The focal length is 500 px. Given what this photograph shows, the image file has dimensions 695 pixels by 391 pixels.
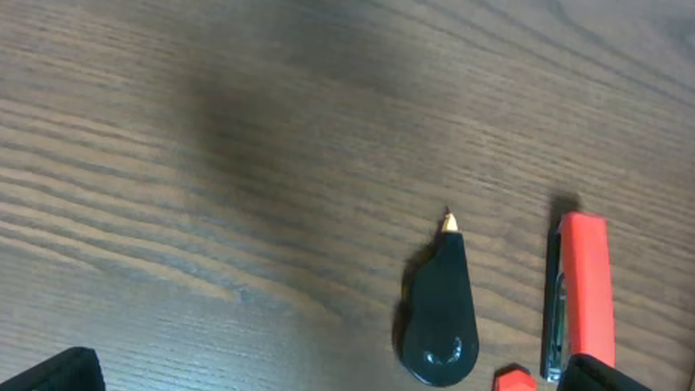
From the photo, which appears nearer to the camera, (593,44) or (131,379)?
(131,379)

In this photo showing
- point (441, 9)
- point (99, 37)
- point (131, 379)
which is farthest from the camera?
point (441, 9)

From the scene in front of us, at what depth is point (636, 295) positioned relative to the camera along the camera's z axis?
0.328 meters

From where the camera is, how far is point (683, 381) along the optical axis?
0.325 metres

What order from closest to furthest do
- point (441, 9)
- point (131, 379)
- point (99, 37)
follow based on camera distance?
point (131, 379) < point (99, 37) < point (441, 9)

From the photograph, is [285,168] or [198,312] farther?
[285,168]

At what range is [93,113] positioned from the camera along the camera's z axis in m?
0.279

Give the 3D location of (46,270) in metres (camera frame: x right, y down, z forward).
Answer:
(-0.164, 0.040, 0.260)

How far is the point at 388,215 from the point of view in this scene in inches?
11.95

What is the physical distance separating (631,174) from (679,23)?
0.419 feet

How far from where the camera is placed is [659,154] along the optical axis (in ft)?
1.151

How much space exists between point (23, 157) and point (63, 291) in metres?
0.078

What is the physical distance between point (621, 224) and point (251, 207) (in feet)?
0.800

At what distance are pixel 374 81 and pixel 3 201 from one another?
0.226 metres

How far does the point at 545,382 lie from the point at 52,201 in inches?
12.17

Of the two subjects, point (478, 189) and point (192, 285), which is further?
point (478, 189)

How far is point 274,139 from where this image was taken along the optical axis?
0.976ft

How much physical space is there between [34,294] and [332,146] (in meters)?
0.185

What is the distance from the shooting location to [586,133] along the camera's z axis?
0.342 metres

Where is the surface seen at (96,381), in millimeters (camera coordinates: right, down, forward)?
(-50, 37, 95)

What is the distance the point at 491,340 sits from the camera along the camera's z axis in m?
0.303

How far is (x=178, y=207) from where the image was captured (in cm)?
27.9

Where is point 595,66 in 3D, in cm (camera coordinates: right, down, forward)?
(17.3, -9.1, 35.3)
